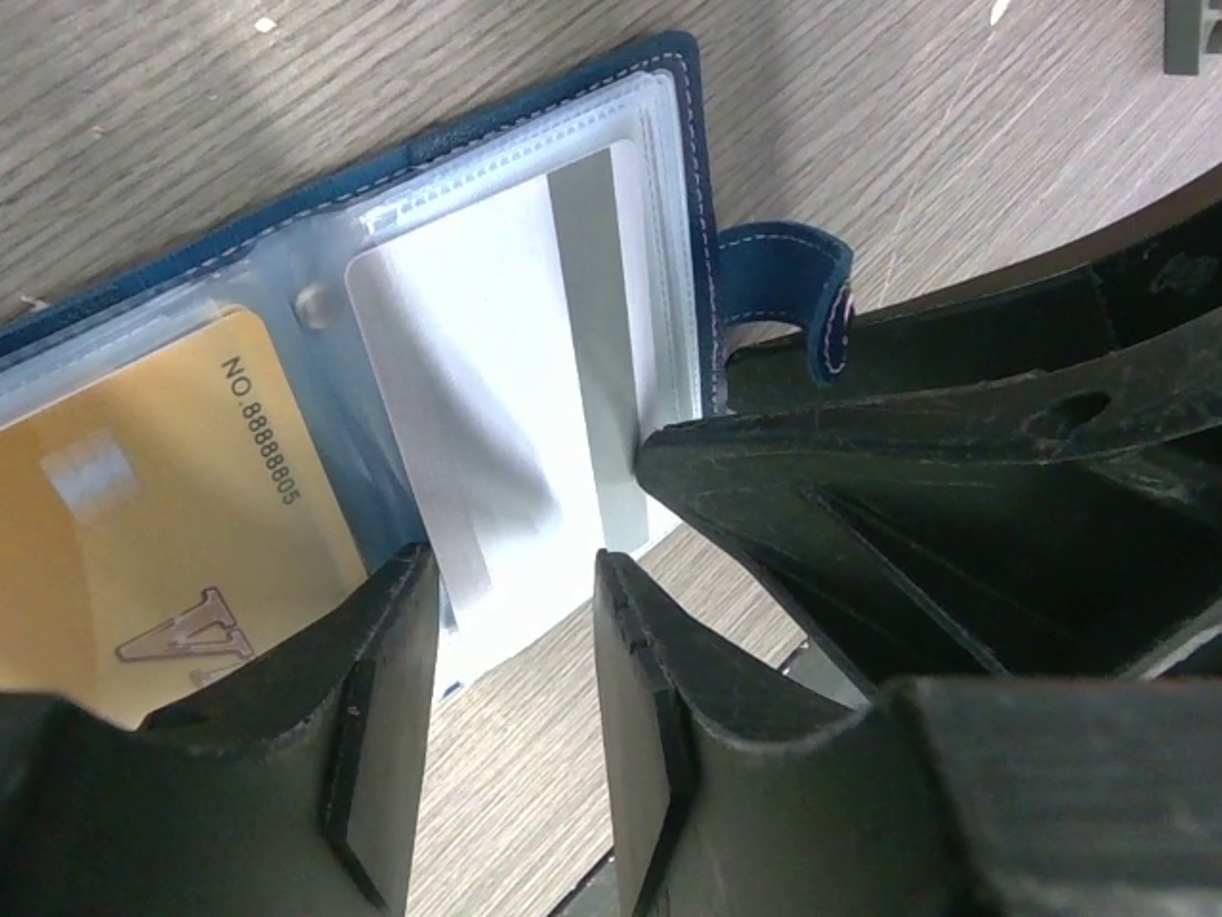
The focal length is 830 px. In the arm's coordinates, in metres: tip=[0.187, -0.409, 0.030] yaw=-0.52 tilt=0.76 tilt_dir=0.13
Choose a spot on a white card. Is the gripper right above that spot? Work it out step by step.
White card: at (491, 402)
Spot straight below the gripper: (486, 545)
Offset right in the image ≈ 0.001 m
Offset up in the image ≈ 0.029 m
Image right, in the arm's axes = (cos(yaw), sin(yaw)) = (cos(-0.52), sin(-0.52)) = (0.868, -0.497)
Image up, in the arm's axes = (-sin(yaw), cos(yaw)) = (0.497, 0.868)
Move = offset right · image right + offset up · image up = 0.001 · (0.868, -0.497) + 0.029 · (0.497, 0.868) = (0.015, 0.025) m
Goal = tip + move = (0.187, -0.409) + (0.015, 0.025) = (0.202, -0.384) m
Length of the move = √(0.015² + 0.025²) = 0.029 m
Lined up (within 0.02 m)? 0.029 ≥ 0.02, so no
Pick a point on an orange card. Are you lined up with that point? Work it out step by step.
Orange card: at (81, 516)
Spot straight below the gripper: (486, 545)
Offset right in the image ≈ -0.064 m
Offset up in the image ≈ 0.027 m
Image right, in the arm's axes = (cos(yaw), sin(yaw)) = (cos(-0.52), sin(-0.52)) = (0.868, -0.497)
Image up, in the arm's axes = (-sin(yaw), cos(yaw)) = (0.497, 0.868)
Move = offset right · image right + offset up · image up = -0.064 · (0.868, -0.497) + 0.027 · (0.497, 0.868) = (-0.042, 0.055) m
Goal = tip + move = (0.187, -0.409) + (-0.042, 0.055) = (0.145, -0.354) m
Length of the move = √((-0.042)² + 0.055²) = 0.069 m
Lined up (within 0.02 m)? 0.069 ≥ 0.02, so no
